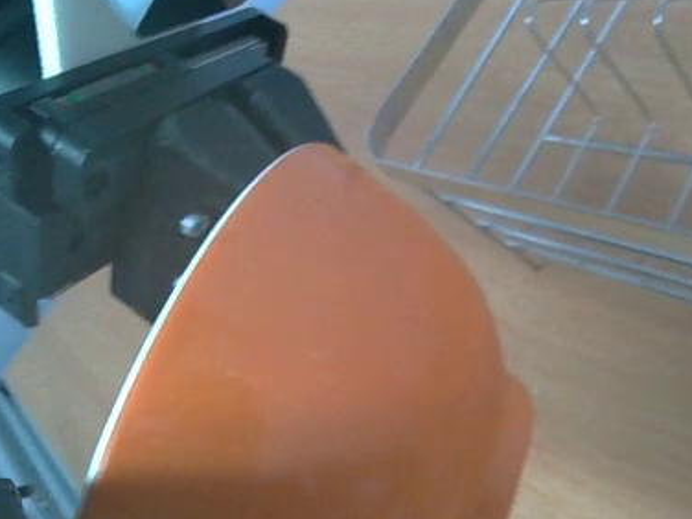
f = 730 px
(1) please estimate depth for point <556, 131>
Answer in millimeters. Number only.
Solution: 406
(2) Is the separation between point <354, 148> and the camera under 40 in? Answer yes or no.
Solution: Yes.
